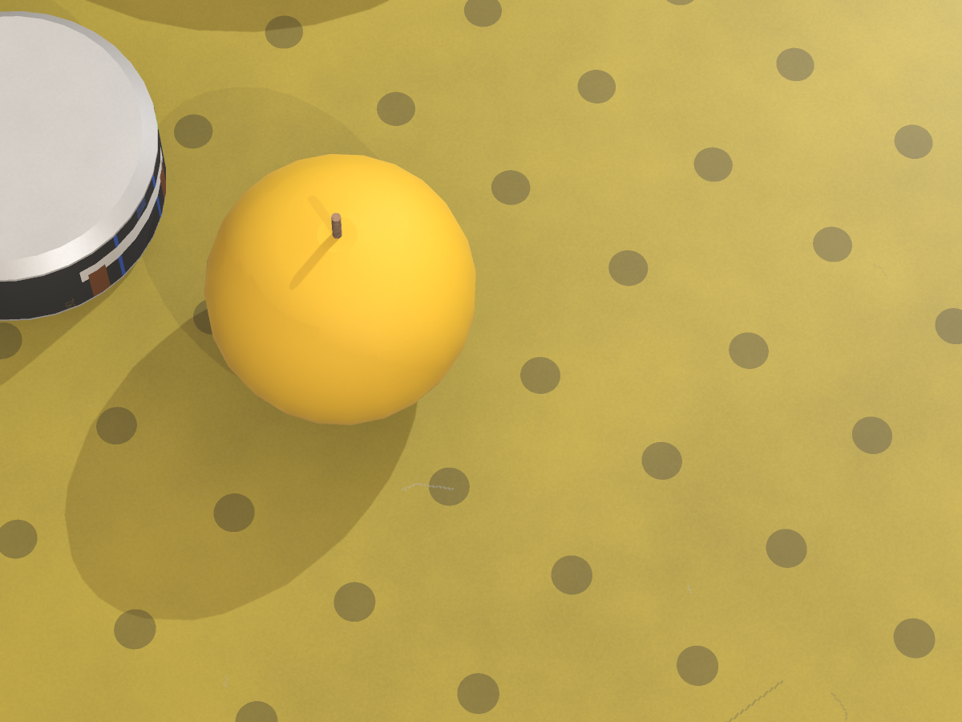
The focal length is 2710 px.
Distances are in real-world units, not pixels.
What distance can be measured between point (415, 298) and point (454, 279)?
15mm

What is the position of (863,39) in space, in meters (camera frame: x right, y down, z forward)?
(0.115, -0.096, 0.813)

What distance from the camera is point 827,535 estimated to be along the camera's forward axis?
75.1 centimetres

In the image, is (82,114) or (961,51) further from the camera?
(961,51)

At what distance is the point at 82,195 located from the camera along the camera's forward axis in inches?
29.49

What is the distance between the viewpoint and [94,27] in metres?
0.810

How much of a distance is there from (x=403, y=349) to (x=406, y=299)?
0.044ft

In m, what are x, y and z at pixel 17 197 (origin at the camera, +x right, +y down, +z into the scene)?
(-0.128, -0.045, 0.748)

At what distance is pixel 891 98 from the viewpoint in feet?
2.644

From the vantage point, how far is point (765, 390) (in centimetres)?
76.8

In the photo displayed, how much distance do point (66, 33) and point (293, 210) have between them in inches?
4.05

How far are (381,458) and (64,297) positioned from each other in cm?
10.0

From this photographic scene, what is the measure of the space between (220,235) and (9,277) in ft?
0.202

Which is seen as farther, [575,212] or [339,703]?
[575,212]

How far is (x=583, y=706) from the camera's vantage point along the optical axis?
730mm

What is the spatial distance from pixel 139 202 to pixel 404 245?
0.283ft

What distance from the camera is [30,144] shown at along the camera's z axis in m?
0.755

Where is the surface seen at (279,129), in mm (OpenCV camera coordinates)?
(-59, -68, 798)

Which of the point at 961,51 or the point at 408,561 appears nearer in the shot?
the point at 408,561

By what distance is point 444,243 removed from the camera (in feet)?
2.364

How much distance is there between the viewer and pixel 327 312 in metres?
0.705
